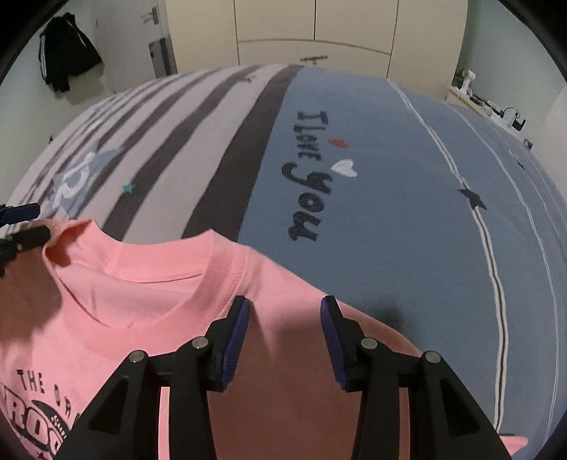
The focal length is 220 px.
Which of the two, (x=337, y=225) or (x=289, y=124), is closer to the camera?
(x=337, y=225)

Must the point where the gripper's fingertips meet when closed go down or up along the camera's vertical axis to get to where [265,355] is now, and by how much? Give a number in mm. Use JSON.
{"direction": "down", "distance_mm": 22}

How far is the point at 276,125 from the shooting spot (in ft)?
0.741

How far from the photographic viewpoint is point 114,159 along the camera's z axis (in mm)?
215

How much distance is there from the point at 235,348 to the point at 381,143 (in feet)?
0.791

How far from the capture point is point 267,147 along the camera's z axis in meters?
0.200

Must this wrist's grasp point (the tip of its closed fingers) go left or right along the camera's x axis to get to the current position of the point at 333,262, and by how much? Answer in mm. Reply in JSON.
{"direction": "right", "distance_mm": 30}

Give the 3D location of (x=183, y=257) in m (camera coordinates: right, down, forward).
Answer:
(-0.066, 0.008, 0.133)

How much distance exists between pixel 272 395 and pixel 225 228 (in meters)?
0.111

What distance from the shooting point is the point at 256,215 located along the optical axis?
0.155m

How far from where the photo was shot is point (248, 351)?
10.6 cm

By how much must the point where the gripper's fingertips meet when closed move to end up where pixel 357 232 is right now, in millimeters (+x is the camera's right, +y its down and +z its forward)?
(50, -46, 17)

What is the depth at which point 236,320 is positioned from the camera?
0.093 m

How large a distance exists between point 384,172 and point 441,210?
0.214 feet

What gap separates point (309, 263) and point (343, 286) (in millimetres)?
25

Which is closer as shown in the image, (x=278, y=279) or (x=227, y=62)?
(x=278, y=279)

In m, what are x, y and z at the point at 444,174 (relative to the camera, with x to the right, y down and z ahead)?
(0.182, -0.081, 0.188)

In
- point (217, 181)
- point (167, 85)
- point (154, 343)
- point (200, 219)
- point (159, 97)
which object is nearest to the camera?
point (154, 343)

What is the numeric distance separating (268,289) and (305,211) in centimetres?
6.5

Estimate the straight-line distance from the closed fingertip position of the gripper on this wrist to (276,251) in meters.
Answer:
0.035

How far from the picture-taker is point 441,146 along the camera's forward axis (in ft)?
0.728

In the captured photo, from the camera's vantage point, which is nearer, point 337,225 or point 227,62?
point 337,225

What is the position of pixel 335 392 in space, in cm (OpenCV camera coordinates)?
(2.7, 7.7, 9.4)

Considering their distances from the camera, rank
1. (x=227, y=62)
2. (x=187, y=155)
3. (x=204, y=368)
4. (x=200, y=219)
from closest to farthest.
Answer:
(x=204, y=368) → (x=200, y=219) → (x=187, y=155) → (x=227, y=62)

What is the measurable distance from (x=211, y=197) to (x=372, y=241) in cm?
12.7

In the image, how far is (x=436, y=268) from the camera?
0.429ft

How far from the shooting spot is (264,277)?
5.02 inches
